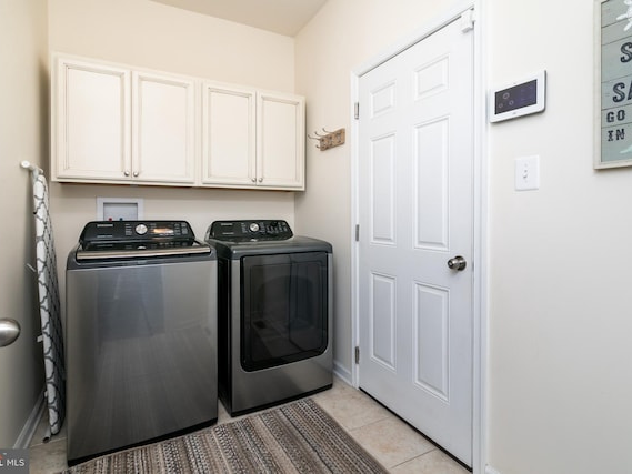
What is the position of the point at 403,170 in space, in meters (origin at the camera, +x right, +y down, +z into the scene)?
(0.48, -0.37, 1.82)

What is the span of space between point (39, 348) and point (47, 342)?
1.55 ft

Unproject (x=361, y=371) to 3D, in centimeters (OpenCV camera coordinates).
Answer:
(30, 89, 220)

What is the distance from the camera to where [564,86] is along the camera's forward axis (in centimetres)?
115

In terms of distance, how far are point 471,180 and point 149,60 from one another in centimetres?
235

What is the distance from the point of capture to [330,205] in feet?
8.05

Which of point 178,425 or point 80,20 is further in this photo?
point 80,20

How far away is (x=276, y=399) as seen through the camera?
2024 mm

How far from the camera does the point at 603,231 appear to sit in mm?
1072

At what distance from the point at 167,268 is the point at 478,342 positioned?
150 centimetres

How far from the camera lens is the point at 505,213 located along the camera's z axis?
1.35m

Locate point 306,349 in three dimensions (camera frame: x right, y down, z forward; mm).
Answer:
(-67, 729, 2136)

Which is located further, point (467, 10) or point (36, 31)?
point (36, 31)

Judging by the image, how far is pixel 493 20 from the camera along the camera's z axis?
53.5 inches

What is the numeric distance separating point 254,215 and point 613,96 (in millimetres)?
2286

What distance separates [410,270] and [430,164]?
0.56m

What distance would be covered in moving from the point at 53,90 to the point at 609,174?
2625mm

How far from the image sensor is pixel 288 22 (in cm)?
267

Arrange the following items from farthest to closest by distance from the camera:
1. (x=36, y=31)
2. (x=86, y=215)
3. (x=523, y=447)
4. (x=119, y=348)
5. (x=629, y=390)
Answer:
(x=86, y=215)
(x=36, y=31)
(x=119, y=348)
(x=523, y=447)
(x=629, y=390)

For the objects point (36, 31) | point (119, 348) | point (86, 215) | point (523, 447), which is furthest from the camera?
point (86, 215)

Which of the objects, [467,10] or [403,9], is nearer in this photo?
[467,10]

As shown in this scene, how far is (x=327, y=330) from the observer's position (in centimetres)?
220

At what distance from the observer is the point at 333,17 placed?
2.36 m
